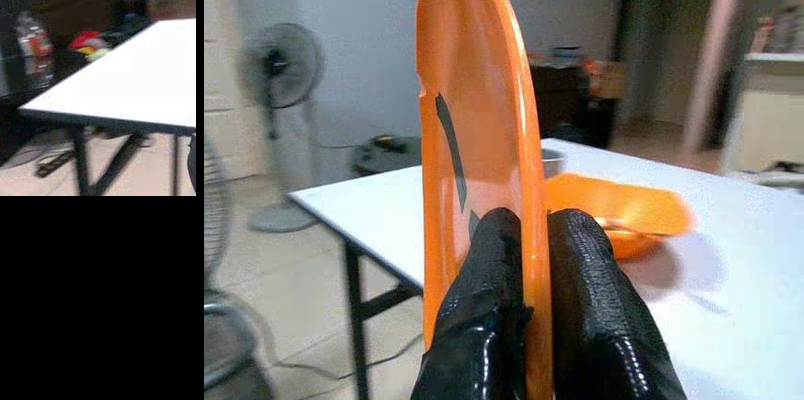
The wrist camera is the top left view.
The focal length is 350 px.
<question>What is the depth value of the spot at pixel (46,98)?</question>
<answer>Roughly 61.4 centimeters</answer>
<question>The spot at pixel (56,108) is how far from the camera?</question>
<answer>Roughly 55.9 centimeters</answer>
<question>How far from the camera would you say the spot at pixel (140,121) is?</question>
<answer>Roughly 47.9 centimeters</answer>
